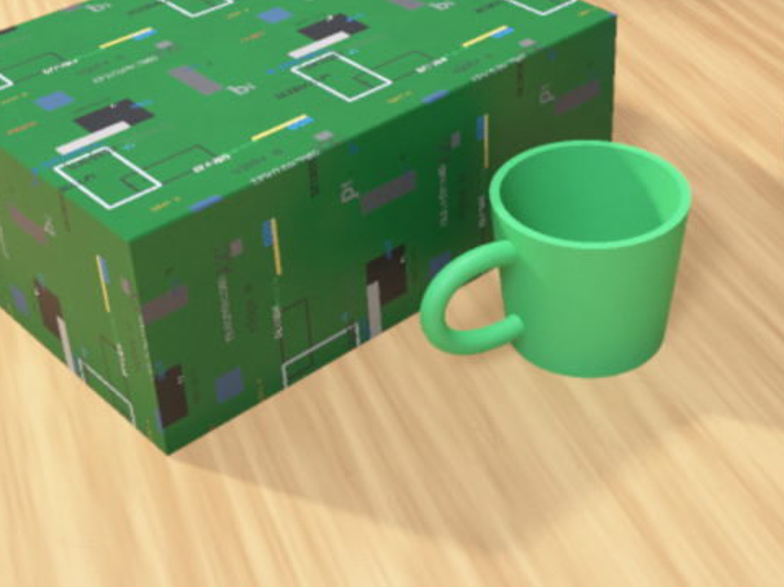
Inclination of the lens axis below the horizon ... 37 deg
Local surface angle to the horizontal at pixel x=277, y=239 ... 90 deg
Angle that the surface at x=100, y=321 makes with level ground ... 90 deg
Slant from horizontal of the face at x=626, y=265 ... 85 deg
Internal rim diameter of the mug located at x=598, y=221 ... 3 in
